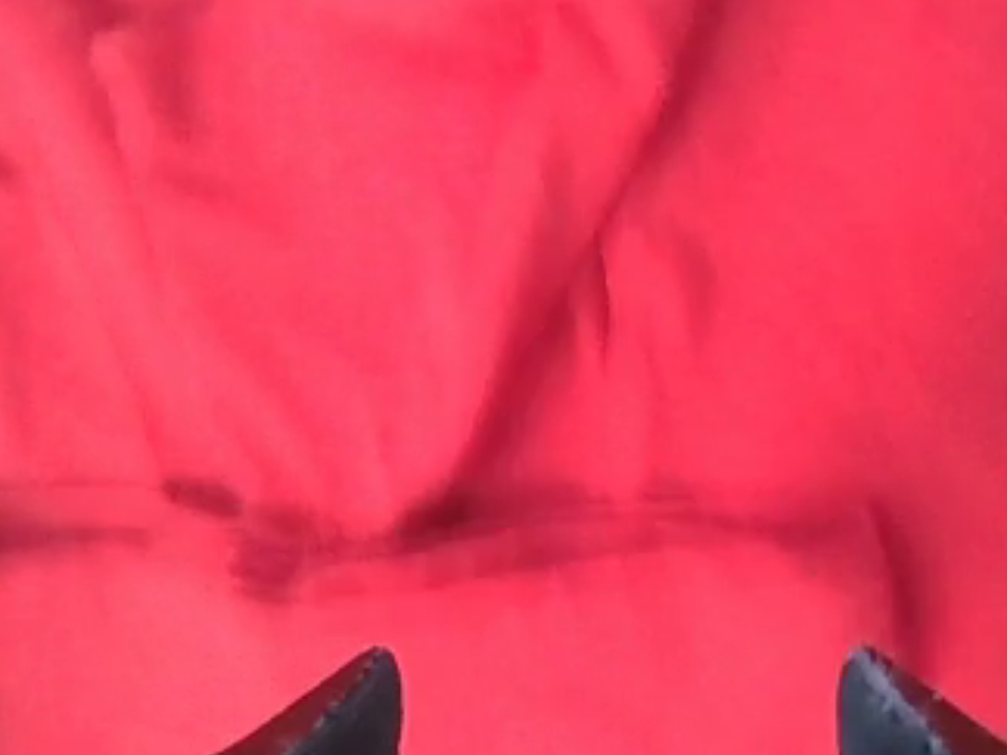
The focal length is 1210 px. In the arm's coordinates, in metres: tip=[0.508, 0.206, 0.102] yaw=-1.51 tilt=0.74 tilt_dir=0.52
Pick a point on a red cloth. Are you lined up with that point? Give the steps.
Red cloth: at (489, 209)
Spot straight below the gripper: (762, 567)
Offset right in the picture: about -0.045 m
Offset up in the picture: about 0.060 m
Picture right, in the arm's axes = (cos(yaw), sin(yaw)) = (cos(-1.51), sin(-1.51)) = (0.061, -0.998)
Picture up, in the arm's axes = (-sin(yaw), cos(yaw)) = (0.998, 0.061)
Move = offset right * picture right + offset up * picture up = -0.045 * (0.061, -0.998) + 0.060 * (0.998, 0.061) = (0.057, 0.049) m
New position = tip + move = (0.508, 0.206) + (0.057, 0.049) = (0.565, 0.255) m
Length of the move = sqrt(0.057^2 + 0.049^2) = 0.075 m
Lined up (within 0.02 m)? 0.075 >= 0.02, so no
